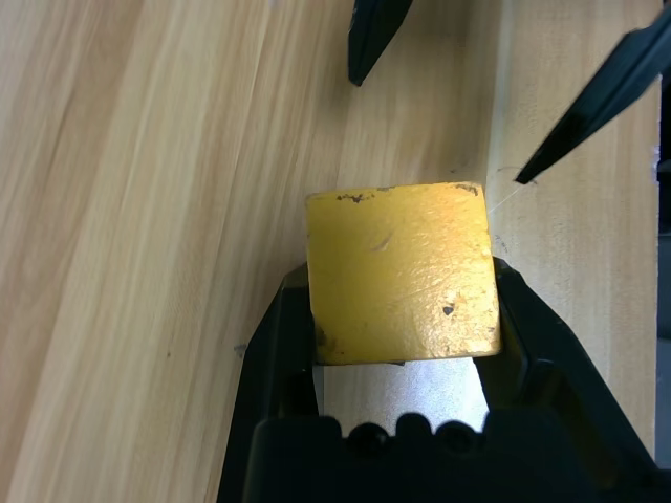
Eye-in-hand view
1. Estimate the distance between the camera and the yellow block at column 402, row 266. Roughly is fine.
10 centimetres
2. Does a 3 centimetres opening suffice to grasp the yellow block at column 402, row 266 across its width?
no
